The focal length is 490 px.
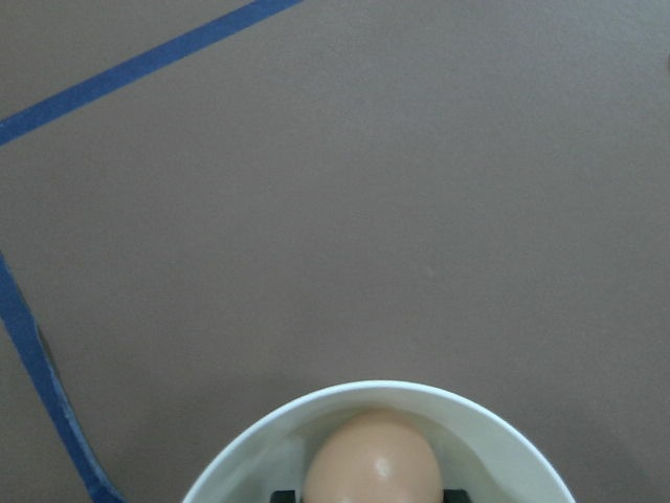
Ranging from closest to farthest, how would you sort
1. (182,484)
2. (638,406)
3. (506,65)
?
(182,484) < (638,406) < (506,65)

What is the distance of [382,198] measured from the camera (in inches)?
7.98

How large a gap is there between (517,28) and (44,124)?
0.213 meters

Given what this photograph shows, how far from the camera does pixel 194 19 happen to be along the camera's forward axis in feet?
0.702

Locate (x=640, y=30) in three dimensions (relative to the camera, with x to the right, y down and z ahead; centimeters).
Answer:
(14.8, -10.8, 23.5)

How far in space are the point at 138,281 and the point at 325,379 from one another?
0.080 metres

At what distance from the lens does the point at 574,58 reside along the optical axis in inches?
8.95

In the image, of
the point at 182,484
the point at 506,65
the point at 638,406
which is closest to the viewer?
the point at 182,484

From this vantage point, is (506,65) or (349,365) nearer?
(349,365)

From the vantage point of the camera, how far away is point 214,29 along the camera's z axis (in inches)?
8.41

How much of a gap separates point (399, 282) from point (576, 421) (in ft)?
0.284

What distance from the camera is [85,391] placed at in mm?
175

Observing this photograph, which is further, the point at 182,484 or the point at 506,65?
the point at 506,65

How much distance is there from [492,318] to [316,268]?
7.3 centimetres

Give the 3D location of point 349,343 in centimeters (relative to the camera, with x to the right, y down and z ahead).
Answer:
(0.5, 3.4, 18.8)

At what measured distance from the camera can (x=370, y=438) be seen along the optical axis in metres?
0.150

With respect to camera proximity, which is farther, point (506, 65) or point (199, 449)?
point (506, 65)

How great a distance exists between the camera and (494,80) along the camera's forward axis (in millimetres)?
221

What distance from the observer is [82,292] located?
18.3 cm

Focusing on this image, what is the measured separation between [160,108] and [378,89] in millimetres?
93

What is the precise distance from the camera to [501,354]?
192 millimetres

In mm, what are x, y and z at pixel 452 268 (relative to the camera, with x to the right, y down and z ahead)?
(48, 6, 198)

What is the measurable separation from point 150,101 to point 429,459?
0.174 meters
